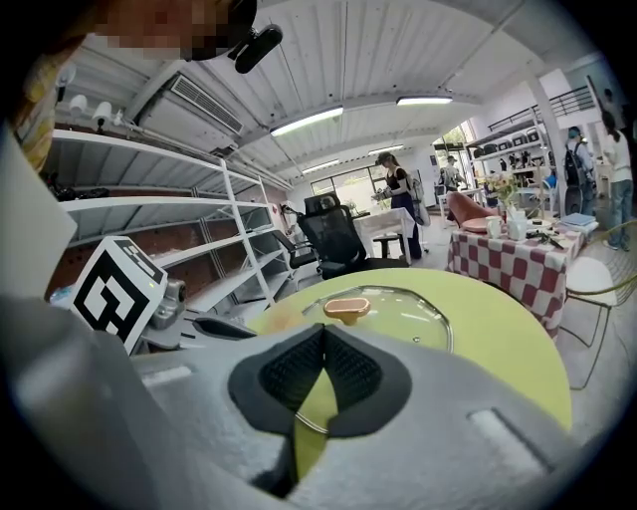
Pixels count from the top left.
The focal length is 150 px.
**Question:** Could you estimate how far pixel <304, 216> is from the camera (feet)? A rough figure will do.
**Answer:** 4

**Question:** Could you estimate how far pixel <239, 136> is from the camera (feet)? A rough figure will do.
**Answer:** 7

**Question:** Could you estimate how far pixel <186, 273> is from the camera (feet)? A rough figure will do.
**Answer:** 4

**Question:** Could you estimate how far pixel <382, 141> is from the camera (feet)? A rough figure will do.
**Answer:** 12

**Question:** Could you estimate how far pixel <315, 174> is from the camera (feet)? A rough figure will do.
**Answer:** 16

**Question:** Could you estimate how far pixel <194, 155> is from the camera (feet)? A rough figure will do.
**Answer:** 5

